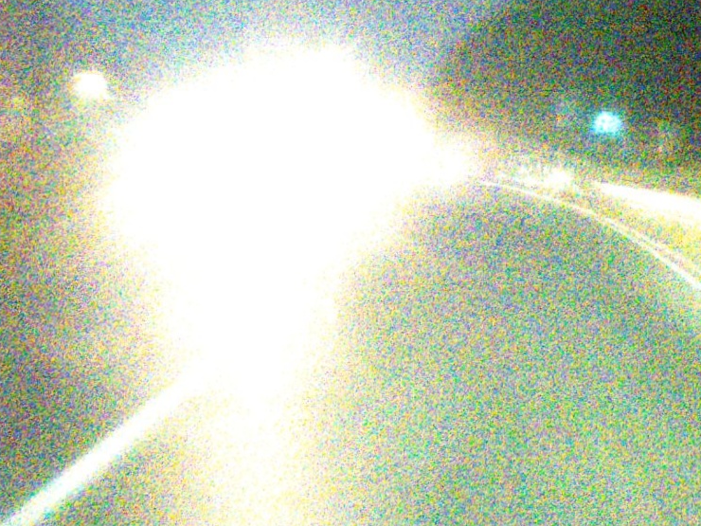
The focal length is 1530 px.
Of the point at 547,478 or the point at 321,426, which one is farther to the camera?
the point at 321,426

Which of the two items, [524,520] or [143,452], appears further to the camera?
[143,452]

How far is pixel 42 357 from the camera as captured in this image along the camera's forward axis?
1232 cm

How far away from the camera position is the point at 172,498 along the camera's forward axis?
23.2 ft

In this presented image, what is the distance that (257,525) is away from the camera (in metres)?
6.68

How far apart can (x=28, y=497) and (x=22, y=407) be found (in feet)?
9.43

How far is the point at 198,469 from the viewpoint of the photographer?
7.88 m

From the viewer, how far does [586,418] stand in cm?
896

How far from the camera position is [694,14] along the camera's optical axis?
61.1ft

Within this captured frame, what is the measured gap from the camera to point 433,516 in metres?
6.76

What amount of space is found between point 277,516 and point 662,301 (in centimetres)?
1285

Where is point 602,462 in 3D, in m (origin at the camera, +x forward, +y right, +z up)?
(7.72, 1.27, -0.97)

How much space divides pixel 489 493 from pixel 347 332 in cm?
676

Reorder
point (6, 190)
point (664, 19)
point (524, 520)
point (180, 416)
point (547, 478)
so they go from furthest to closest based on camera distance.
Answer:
point (6, 190)
point (664, 19)
point (180, 416)
point (547, 478)
point (524, 520)

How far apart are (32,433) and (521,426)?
2.69 meters

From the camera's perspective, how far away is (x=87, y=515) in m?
6.86

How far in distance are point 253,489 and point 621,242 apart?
41.2 ft

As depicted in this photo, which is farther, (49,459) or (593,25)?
(593,25)

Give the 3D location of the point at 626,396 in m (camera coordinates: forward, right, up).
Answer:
(9.98, 1.81, -0.85)

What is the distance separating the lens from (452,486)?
24.2ft

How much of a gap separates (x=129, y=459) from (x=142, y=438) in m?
0.66

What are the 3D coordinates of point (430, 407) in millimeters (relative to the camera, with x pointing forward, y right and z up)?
(9843, 515, -876)

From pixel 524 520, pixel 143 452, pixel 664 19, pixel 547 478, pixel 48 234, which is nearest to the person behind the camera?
pixel 524 520
